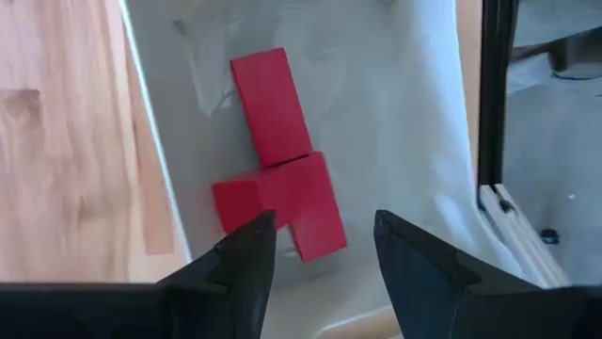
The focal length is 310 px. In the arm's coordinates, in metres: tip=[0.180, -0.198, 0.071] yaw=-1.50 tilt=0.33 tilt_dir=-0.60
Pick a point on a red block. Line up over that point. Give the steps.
Red block: at (287, 197)
Going straight down, the gripper lands at: (297, 196)
Error right in the image ≈ -0.006 m
Error up in the image ≈ 0.000 m
Image right, in the arm's axes = (cos(yaw), sin(yaw)) = (cos(-1.50), sin(-1.50)) = (0.071, -0.997)
Image up, in the arm's axes = (-sin(yaw), cos(yaw)) = (0.997, 0.071)
Move = error right * image right + error up * image up = -0.006 * (0.071, -0.997) + 0.000 * (0.997, 0.071) = (0.000, 0.006) m
Goal = tip + move = (0.180, -0.198) + (0.000, 0.006) = (0.180, -0.192) m
Length of the move = sqrt(0.000^2 + 0.006^2) = 0.006 m
Lined up before moving (within 0.02 m)? 0.006 < 0.02, so yes
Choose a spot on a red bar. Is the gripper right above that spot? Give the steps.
Red bar: at (271, 105)
Going straight down, the gripper lands at: (297, 196)
Error right in the image ≈ -0.013 m
Error up in the image ≈ 0.051 m
Image right, in the arm's axes = (cos(yaw), sin(yaw)) = (cos(-1.50), sin(-1.50)) = (0.071, -0.997)
Image up, in the arm's axes = (-sin(yaw), cos(yaw)) = (0.997, 0.071)
Move = error right * image right + error up * image up = -0.013 * (0.071, -0.997) + 0.051 * (0.997, 0.071) = (0.050, 0.017) m
Goal = tip + move = (0.180, -0.198) + (0.050, 0.017) = (0.230, -0.181) m
Length of the move = sqrt(0.050^2 + 0.017^2) = 0.053 m
Lined up (within 0.02 m)? 0.053 >= 0.02, so no
